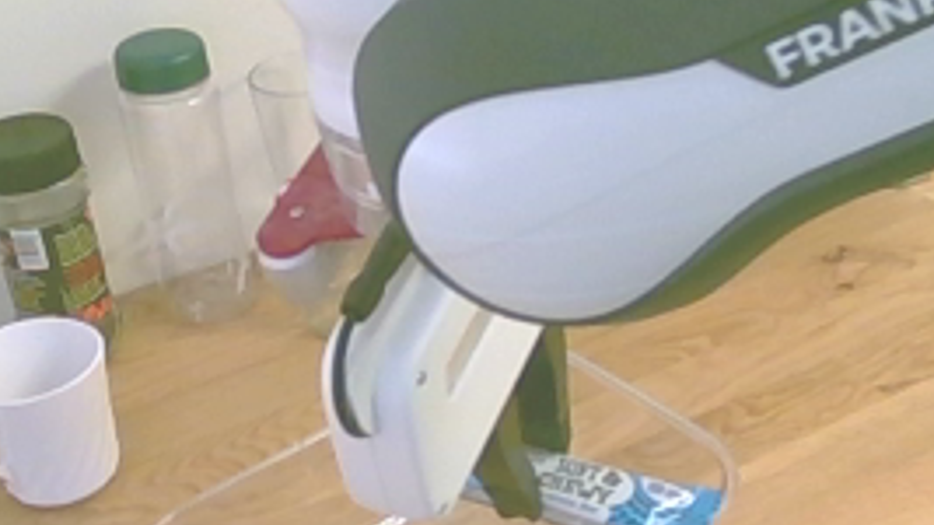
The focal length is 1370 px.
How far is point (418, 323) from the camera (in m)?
0.441
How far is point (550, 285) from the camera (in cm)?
31.6
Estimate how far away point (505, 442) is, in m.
0.545
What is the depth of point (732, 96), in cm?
27.4
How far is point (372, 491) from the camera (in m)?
0.474
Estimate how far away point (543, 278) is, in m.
0.314
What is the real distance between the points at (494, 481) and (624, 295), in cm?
27.2
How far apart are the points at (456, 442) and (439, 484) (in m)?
0.017
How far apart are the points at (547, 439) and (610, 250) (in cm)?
30.6
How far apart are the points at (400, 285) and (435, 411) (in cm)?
4.4
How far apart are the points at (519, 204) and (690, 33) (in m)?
0.053
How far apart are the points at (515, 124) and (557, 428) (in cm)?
31.6
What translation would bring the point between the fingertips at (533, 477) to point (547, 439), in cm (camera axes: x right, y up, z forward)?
0.6, 1.7, -0.5
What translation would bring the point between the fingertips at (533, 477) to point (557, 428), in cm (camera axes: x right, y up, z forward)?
1.0, 2.2, -1.4
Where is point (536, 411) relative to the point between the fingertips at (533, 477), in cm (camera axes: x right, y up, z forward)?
0.0, 3.0, -1.7
